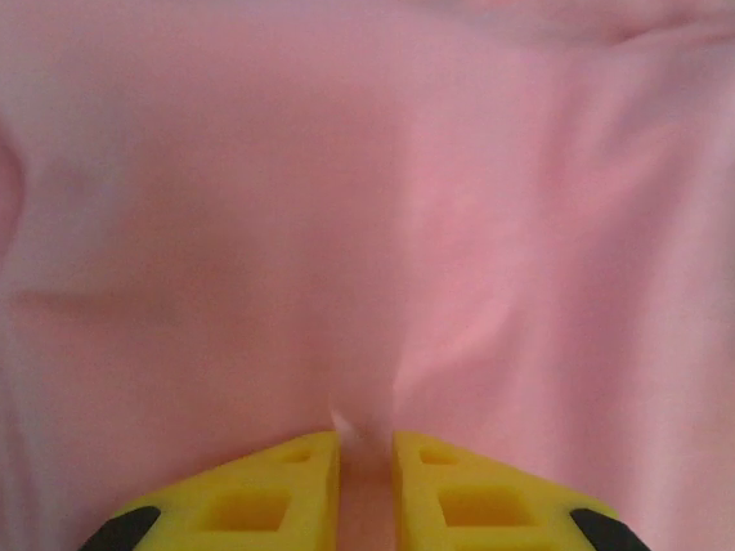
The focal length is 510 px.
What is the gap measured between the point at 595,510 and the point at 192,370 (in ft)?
0.267

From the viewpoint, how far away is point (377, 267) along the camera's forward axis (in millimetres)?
124

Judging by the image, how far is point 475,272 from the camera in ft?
0.443

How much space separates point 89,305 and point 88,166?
0.103ft

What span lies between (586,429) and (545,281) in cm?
4.4

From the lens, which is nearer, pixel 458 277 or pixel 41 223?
pixel 41 223

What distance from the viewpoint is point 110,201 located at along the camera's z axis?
10.9cm

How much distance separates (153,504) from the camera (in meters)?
0.064

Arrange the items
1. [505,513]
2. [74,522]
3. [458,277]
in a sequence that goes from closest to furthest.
[505,513] < [74,522] < [458,277]

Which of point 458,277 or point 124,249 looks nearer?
point 124,249

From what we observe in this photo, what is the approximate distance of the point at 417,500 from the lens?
0.066 m

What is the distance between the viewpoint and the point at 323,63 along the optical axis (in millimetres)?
123

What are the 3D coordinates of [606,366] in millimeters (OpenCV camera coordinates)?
(71, 27, 151)

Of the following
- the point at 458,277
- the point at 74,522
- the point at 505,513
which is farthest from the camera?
the point at 458,277

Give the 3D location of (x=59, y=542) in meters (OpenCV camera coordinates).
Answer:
(-0.062, 0.054, 0.101)

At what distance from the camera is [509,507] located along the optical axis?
6.9 cm

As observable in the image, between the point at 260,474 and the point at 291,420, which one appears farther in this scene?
the point at 291,420

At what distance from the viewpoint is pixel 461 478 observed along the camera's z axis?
0.072m

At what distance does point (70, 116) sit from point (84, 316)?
0.046 meters

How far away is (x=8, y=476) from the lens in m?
0.098

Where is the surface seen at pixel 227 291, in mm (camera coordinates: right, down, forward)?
(-32, 4, 114)

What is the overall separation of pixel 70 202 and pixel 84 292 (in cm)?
2.0
